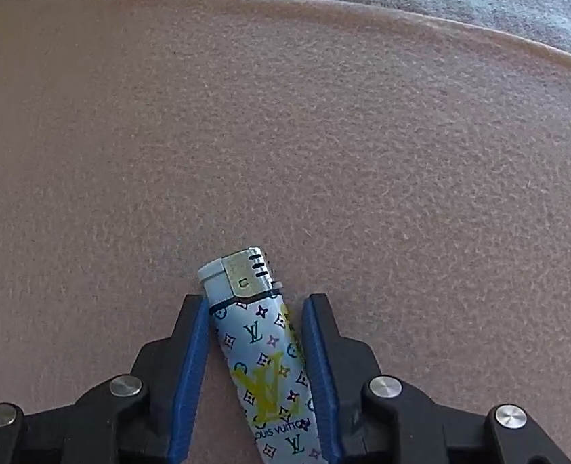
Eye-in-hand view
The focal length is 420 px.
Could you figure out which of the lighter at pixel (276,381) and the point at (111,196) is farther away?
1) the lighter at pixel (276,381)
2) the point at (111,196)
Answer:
2) the point at (111,196)
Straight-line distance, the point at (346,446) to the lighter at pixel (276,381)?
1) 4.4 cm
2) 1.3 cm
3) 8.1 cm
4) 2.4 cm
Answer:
1) 4.4 cm
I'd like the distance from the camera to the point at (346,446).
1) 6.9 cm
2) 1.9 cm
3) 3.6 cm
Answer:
1) 6.9 cm
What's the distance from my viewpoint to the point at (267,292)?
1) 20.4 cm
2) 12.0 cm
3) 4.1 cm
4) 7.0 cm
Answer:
2) 12.0 cm
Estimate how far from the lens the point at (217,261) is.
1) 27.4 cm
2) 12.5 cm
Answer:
2) 12.5 cm
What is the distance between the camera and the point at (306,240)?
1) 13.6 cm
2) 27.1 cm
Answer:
1) 13.6 cm
